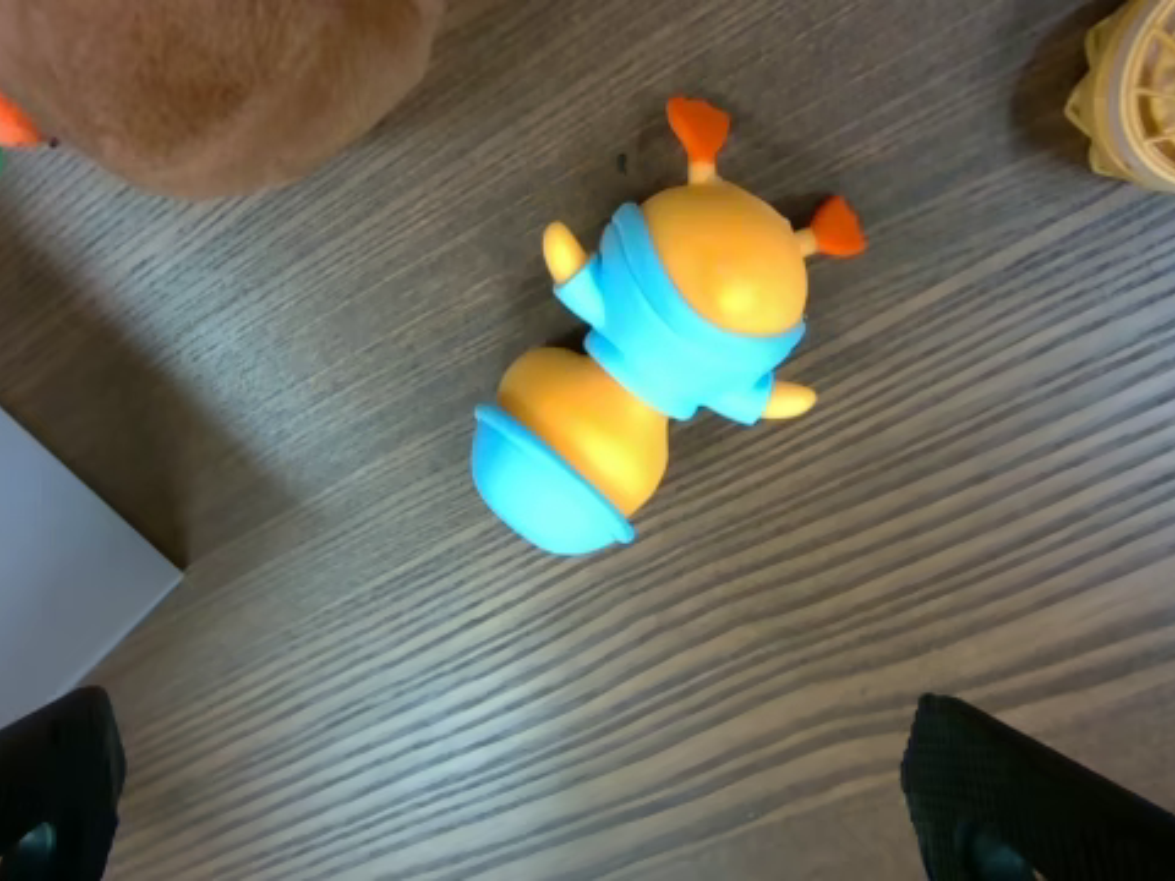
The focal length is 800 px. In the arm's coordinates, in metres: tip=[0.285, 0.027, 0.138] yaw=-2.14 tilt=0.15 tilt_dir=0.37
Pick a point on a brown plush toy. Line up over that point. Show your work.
Brown plush toy: at (209, 94)
Spot straight below the gripper: (574, 439)
Offset right in the picture ≈ -0.067 m
Offset up in the picture ≈ 0.076 m
Picture right, in the arm's axes = (cos(yaw), sin(yaw)) = (cos(-2.14), sin(-2.14)) = (-0.539, -0.842)
Picture up, in the arm's axes = (-sin(yaw), cos(yaw)) = (0.842, -0.539)
Move = offset right · picture right + offset up · picture up = -0.067 · (-0.539, -0.842) + 0.076 · (0.842, -0.539) = (0.100, 0.015) m
Goal = tip + move = (0.285, 0.027) + (0.100, 0.015) = (0.385, 0.042) m
Length of the move = √(0.100² + 0.015²) = 0.101 m
Lined up already (within 0.02 m)? 0.101 ≥ 0.02, so no
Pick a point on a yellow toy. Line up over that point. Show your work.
Yellow toy: at (686, 292)
Spot straight below the gripper: (574, 439)
Offset right in the picture ≈ 0.024 m
Offset up in the picture ≈ 0.037 m
Picture right, in the arm's axes = (cos(yaw), sin(yaw)) = (cos(-2.14), sin(-2.14)) = (-0.539, -0.842)
Picture up, in the arm's axes = (-sin(yaw), cos(yaw)) = (0.842, -0.539)
Move = offset right · picture right + offset up · picture up = 0.024 · (-0.539, -0.842) + 0.037 · (0.842, -0.539) = (0.018, -0.040) m
Goal = tip + move = (0.285, 0.027) + (0.018, -0.040) = (0.303, -0.013) m
Length of the move = √(0.018² + (-0.040)²) = 0.044 m
Lined up already (within 0.02 m)? 0.044 ≥ 0.02, so no
